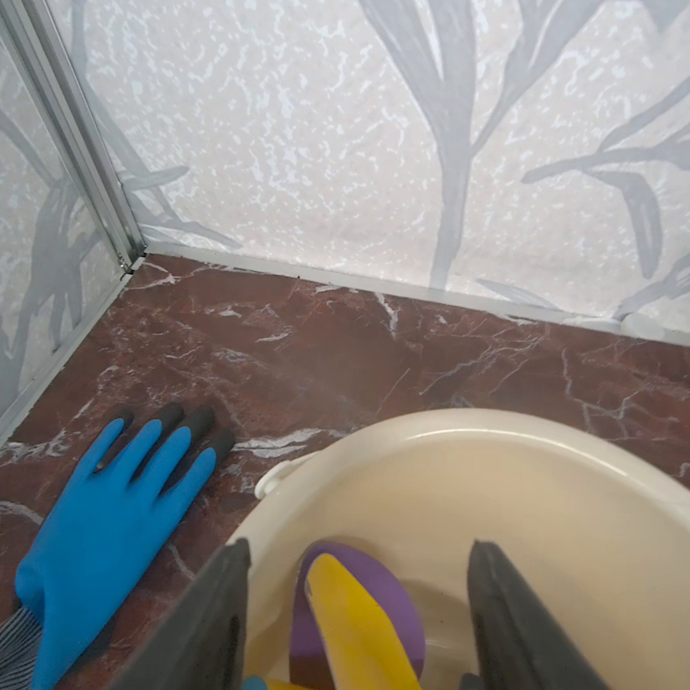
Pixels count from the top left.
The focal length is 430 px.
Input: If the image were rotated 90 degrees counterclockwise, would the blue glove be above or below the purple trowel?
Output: below
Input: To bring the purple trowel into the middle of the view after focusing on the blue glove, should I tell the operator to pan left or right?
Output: right
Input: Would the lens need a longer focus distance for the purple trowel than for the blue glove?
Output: no
